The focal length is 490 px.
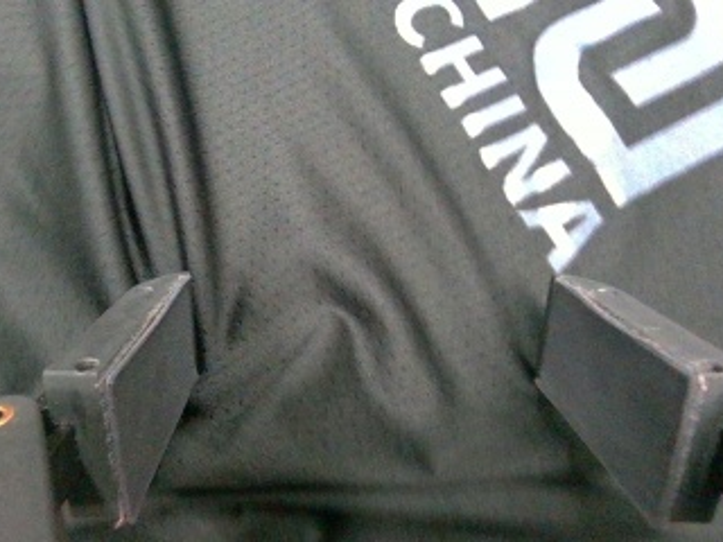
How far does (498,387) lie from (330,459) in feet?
0.111

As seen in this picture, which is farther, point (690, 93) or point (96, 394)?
point (690, 93)

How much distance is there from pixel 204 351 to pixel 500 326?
5.8 centimetres

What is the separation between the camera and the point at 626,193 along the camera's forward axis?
12.4cm

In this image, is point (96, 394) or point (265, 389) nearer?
point (96, 394)

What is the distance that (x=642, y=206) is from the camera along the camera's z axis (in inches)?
4.85

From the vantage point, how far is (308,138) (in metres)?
0.121

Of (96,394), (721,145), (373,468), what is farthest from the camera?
(721,145)

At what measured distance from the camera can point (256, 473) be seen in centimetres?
8.8

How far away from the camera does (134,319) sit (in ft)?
0.247

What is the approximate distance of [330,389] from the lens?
3.63 inches

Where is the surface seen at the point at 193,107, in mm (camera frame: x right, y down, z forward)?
(-37, -36, 105)

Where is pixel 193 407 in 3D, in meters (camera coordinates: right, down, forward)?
(-0.032, 0.026, 0.092)

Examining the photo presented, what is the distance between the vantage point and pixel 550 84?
12.8 cm

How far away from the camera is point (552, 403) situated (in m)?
0.092

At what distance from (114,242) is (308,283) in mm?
41

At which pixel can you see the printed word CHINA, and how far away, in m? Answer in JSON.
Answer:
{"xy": [511, 136], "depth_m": 0.125}

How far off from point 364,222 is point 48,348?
68 millimetres
